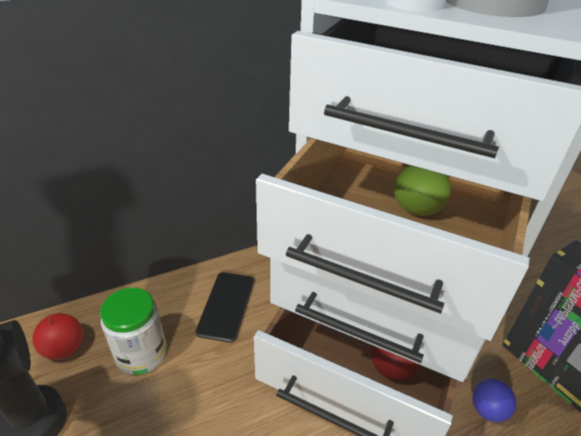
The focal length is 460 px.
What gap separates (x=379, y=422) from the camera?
1.983ft

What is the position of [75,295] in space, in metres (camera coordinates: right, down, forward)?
(-0.373, 0.135, 0.807)

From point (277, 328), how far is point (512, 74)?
1.479 ft

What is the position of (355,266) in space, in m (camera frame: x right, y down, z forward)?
(0.067, 0.050, 0.482)

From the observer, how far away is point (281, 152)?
0.815 m

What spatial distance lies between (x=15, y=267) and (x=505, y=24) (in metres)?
0.737

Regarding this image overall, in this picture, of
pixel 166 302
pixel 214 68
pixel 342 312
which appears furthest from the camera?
pixel 166 302

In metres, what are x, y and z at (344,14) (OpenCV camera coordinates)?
(0.056, -0.209, 0.479)

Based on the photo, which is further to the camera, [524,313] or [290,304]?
[524,313]

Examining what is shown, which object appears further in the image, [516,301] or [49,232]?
[516,301]

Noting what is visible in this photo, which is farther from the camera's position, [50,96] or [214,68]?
[214,68]

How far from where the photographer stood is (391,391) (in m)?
0.565

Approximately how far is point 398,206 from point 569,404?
1.327 ft

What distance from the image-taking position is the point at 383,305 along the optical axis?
543 mm

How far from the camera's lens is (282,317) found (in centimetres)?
68.4

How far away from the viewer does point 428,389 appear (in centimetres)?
68.3

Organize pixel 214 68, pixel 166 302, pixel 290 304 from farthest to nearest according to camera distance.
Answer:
pixel 166 302 → pixel 214 68 → pixel 290 304

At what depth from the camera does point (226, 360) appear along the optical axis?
28.73 inches

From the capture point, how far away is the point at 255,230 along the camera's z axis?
90.2cm

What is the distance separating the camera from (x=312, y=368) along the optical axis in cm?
60.2

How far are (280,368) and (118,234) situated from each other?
0.349 meters

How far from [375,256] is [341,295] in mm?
122

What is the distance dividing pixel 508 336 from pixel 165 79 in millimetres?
656
